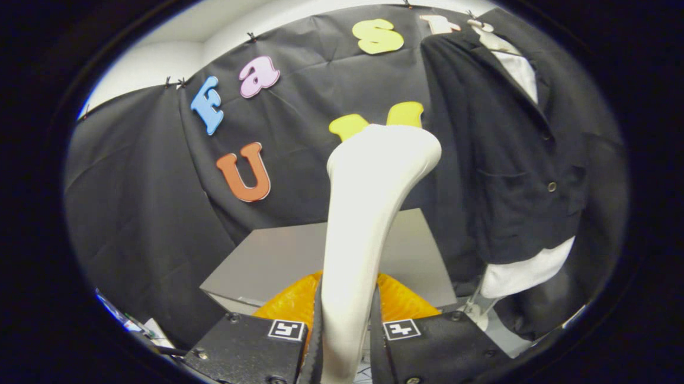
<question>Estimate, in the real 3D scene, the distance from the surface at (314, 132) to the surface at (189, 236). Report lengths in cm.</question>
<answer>82.9</answer>
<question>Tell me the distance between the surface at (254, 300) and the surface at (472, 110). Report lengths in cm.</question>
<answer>58.0</answer>
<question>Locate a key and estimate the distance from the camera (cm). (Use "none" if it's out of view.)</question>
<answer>none</answer>
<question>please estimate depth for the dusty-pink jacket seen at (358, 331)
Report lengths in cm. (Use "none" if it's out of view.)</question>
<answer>none</answer>
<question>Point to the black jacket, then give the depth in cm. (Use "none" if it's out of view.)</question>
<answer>(509, 158), 26.3 cm</answer>
